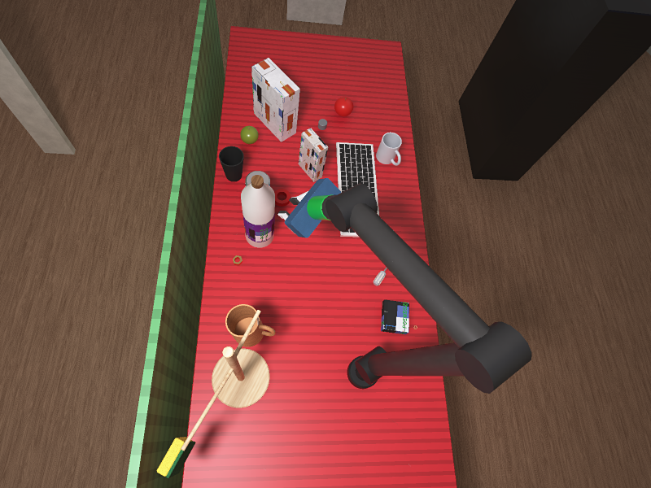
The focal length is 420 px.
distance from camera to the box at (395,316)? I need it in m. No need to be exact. 1.2 m
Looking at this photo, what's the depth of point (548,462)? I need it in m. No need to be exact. 1.8 m
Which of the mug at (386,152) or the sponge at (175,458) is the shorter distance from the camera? The sponge
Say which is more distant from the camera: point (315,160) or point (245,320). Point (315,160)
